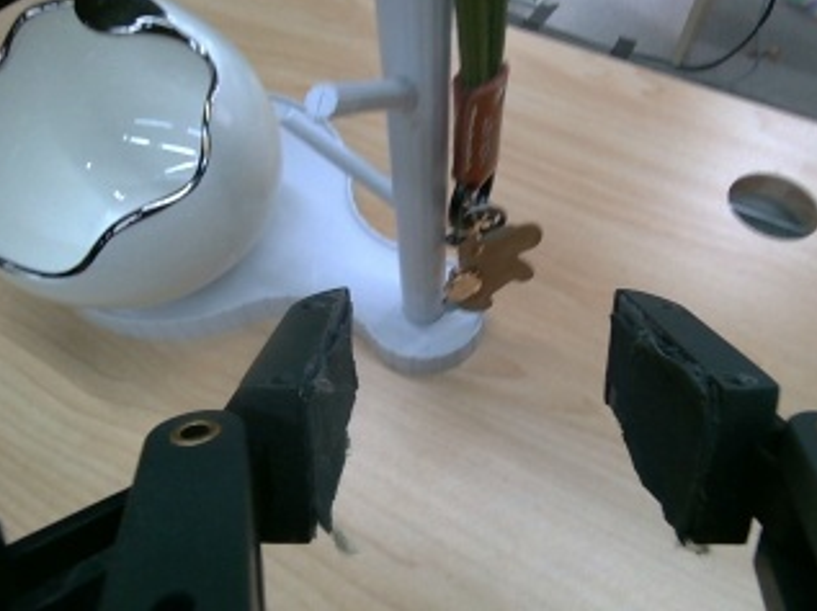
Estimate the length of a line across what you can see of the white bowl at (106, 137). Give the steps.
Actual span ≈ 12.2 cm
Opposite edges: (2, 274), (222, 39)
Span in the image = √((222 - 2)² + (274 - 39)²) = 322 px
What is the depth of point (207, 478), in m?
0.06
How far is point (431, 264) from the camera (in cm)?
22.3
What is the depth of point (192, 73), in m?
0.26
